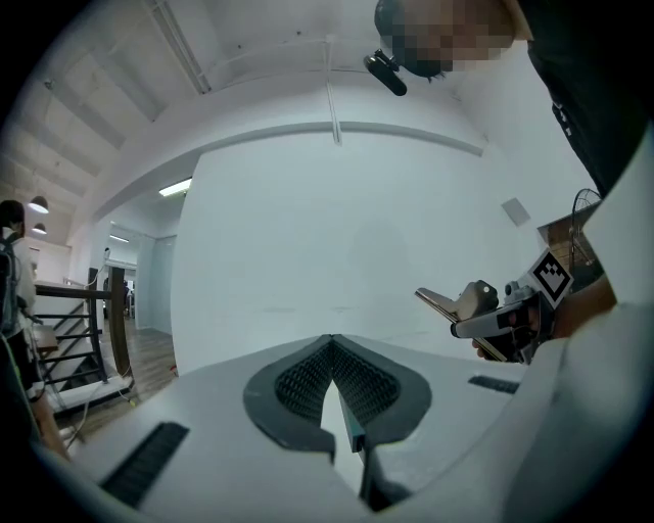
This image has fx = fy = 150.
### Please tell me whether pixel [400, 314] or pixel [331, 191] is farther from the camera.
pixel [331, 191]

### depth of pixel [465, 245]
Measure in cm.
71.3

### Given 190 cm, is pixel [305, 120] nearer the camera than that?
yes

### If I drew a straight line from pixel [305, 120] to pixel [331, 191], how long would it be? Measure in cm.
58.3

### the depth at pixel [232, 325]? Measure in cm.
64.9

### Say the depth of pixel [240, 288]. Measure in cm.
68.2

